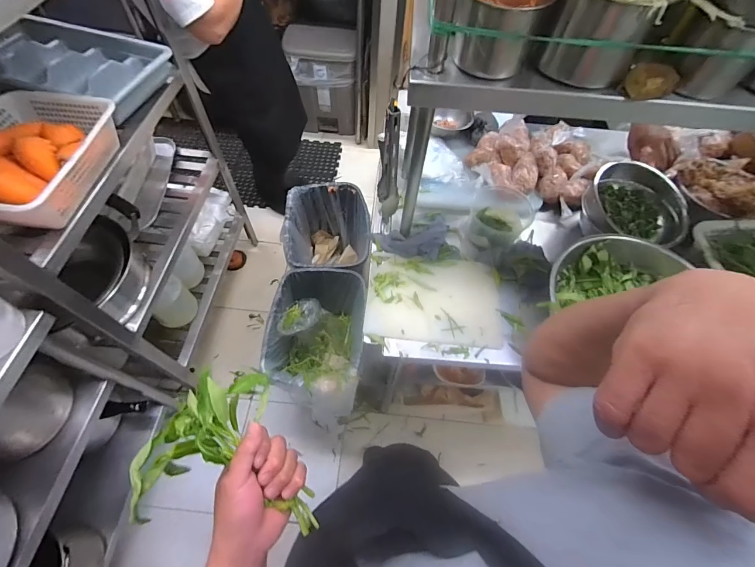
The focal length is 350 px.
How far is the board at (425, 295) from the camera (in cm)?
76.1
